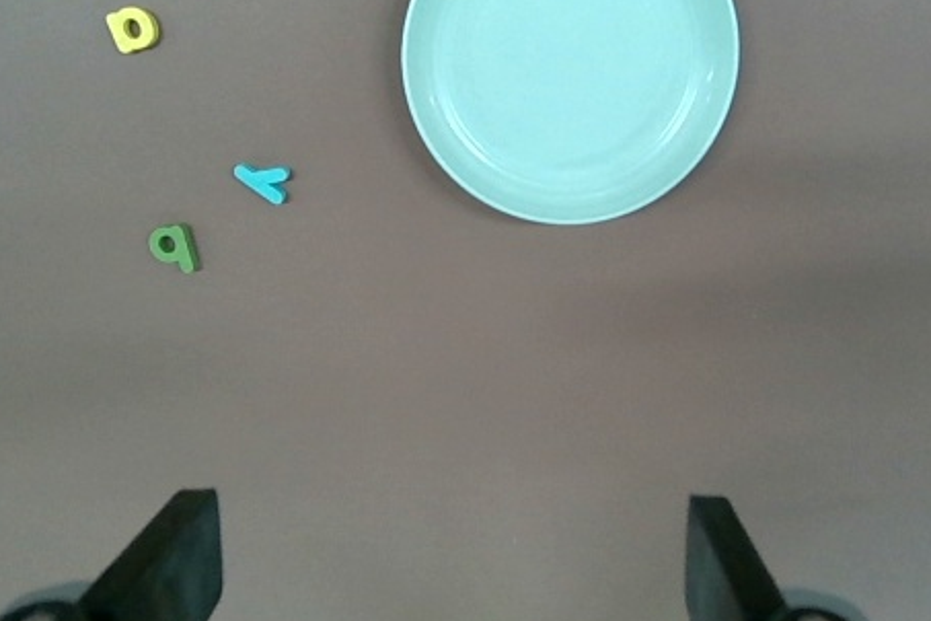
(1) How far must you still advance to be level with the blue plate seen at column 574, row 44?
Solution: roughly 34 cm
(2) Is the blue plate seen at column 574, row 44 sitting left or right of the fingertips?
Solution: right
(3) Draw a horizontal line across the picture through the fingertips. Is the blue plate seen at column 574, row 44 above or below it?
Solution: above
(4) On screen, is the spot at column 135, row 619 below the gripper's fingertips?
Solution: yes
